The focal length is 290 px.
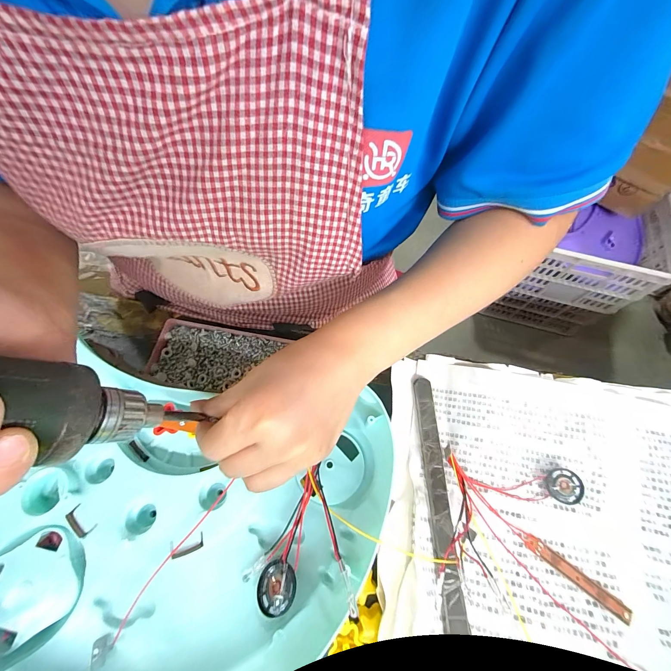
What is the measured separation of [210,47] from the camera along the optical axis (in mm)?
109

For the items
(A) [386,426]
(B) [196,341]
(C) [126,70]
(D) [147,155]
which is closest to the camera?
(C) [126,70]

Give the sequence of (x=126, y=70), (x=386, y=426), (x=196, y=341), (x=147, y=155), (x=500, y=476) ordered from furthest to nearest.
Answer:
(x=196, y=341), (x=500, y=476), (x=386, y=426), (x=147, y=155), (x=126, y=70)

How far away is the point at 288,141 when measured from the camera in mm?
135

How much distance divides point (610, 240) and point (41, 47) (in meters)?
1.236

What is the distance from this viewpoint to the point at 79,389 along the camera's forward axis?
119 millimetres

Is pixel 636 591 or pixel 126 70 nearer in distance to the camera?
pixel 126 70

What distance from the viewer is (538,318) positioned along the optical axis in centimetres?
106.5

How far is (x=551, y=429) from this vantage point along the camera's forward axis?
27.4 centimetres

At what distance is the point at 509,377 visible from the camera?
0.966 feet

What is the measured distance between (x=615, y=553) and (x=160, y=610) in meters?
0.345

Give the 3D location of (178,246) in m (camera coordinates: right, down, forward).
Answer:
(-0.095, -0.054, 0.176)

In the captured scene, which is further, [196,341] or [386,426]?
[196,341]

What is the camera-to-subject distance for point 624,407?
279mm

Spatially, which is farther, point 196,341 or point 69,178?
point 196,341

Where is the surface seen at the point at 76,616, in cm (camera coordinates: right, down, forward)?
(-16.7, 18.1, 18.8)

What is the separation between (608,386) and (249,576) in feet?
1.156

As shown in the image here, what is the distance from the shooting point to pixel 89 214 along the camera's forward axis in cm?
15.7

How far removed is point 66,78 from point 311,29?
98 mm

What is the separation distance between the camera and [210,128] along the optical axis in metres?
0.134

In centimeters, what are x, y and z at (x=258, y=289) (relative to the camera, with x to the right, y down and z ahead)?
(-5.9, -3.6, 22.5)

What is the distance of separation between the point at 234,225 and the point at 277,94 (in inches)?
2.60

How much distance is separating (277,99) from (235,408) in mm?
145
